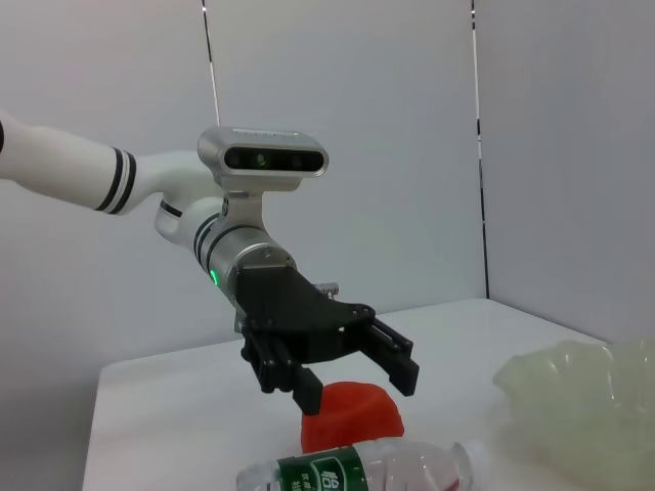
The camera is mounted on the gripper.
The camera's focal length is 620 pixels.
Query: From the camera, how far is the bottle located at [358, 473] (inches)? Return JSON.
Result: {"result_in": 15.8}
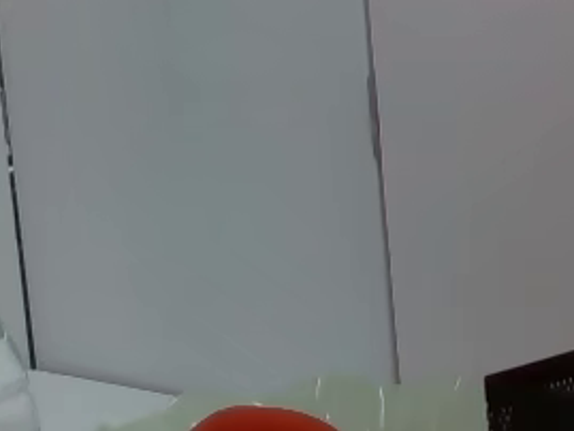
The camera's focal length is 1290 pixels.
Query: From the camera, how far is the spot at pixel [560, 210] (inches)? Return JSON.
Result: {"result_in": 25.7}
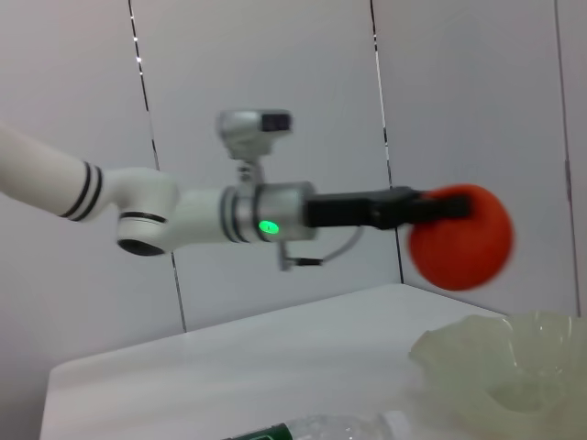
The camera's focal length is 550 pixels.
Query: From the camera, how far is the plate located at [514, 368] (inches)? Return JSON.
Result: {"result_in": 22.3}
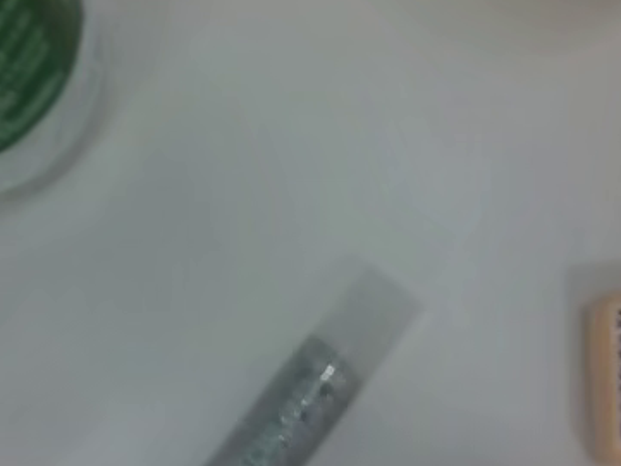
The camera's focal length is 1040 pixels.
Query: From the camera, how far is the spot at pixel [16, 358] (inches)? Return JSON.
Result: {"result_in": 8.0}
